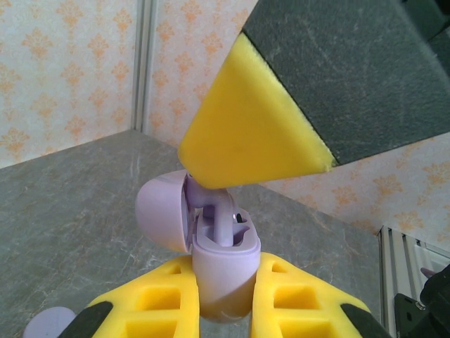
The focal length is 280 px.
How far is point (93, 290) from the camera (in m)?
0.355
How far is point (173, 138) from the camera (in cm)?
83.6
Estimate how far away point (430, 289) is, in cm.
32.4
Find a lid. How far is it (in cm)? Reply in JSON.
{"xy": [164, 214], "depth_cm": 7.5}
